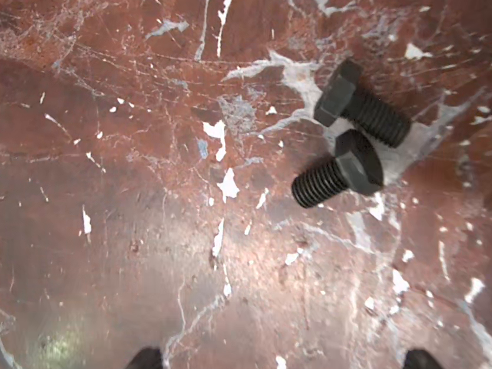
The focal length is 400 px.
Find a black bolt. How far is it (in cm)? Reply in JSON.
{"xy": [353, 170], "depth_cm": 14.2}
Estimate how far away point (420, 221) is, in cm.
15.9
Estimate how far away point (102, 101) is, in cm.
19.4
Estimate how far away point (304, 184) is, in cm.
15.8
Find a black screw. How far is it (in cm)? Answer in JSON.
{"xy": [349, 101], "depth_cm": 14.0}
